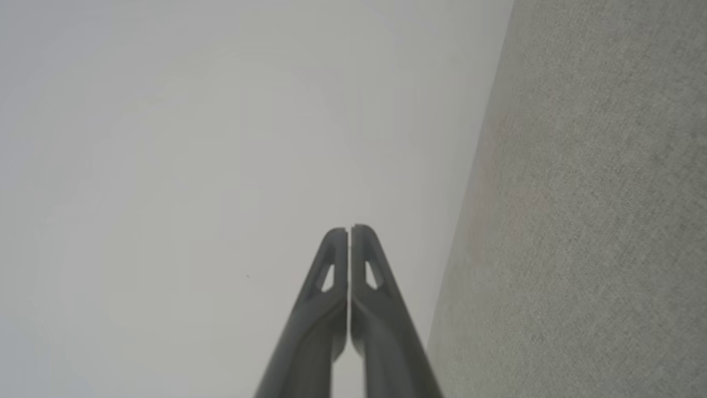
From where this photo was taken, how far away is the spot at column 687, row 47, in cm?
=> Approximately 15.2 centimeters.
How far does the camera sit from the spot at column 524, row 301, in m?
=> Close to 0.280 meters.
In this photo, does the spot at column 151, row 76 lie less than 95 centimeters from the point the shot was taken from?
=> Yep.
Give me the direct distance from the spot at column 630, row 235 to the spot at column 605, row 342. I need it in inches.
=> Roughly 2.2 inches.
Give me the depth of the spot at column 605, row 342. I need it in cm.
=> I'd estimate 20.1 centimeters.
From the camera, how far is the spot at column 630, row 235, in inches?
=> Roughly 7.2 inches from the viewpoint.
